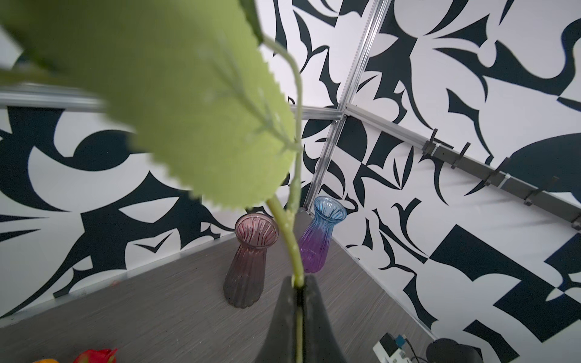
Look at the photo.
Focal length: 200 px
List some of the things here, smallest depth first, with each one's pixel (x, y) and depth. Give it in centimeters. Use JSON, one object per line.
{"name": "black plastic object", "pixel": [387, 341], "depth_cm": 41.1}
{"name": "pink glass vase", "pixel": [243, 284], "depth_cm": 47.3}
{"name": "blue purple glass vase", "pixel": [314, 244], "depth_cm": 61.9}

